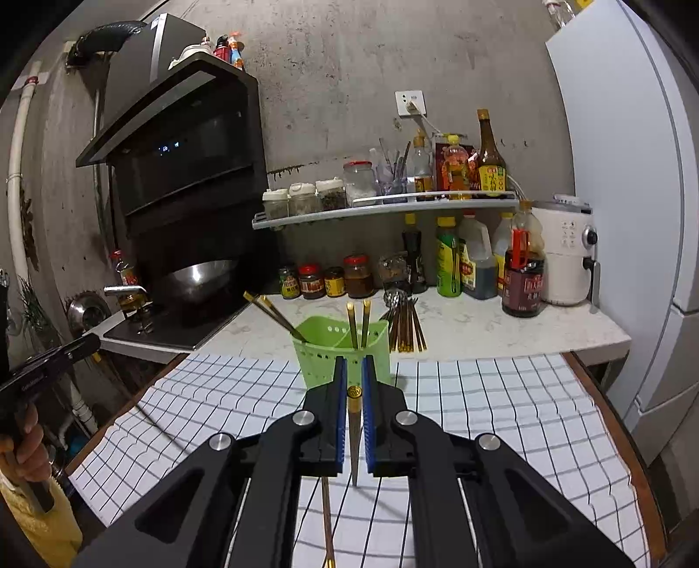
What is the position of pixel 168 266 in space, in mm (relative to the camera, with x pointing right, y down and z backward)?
(-878, -152, -1057)

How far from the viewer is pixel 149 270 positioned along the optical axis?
1.093 metres

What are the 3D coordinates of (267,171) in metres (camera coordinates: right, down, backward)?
(-0.302, -0.448, -0.839)

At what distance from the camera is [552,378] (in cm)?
38.2

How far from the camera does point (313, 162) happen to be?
803 millimetres

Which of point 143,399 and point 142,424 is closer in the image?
point 142,424

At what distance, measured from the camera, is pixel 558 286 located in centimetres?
59.4

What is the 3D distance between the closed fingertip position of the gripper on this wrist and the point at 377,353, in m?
0.246

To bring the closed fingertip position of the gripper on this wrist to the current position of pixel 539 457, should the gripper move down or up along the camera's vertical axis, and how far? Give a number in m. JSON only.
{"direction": "down", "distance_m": 0.177}

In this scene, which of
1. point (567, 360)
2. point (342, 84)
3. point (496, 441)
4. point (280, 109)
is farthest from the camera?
point (280, 109)

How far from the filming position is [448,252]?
0.742m

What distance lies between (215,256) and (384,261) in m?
0.679

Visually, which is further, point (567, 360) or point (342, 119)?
point (342, 119)

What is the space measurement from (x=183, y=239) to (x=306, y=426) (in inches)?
46.96

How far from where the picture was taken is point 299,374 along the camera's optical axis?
0.527 metres

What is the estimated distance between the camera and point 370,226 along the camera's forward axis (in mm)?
845

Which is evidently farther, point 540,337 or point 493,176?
point 493,176

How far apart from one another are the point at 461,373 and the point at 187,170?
1121 mm

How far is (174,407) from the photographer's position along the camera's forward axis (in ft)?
1.402

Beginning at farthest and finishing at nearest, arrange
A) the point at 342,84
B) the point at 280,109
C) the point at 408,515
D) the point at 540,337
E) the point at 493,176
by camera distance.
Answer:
the point at 280,109 > the point at 342,84 > the point at 493,176 > the point at 540,337 > the point at 408,515

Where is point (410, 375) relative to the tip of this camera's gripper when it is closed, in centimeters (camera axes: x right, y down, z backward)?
(10.5, 10.6, -35.3)

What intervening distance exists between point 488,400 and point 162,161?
4.393 ft

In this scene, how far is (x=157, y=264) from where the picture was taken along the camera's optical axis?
42.00 inches

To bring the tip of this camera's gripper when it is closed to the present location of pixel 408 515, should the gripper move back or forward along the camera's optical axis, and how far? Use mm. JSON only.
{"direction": "forward", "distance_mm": 99}

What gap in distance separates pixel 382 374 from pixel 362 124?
74.3 centimetres

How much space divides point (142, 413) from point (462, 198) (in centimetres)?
94.7

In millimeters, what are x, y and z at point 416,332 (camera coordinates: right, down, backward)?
(150, 79, -622)
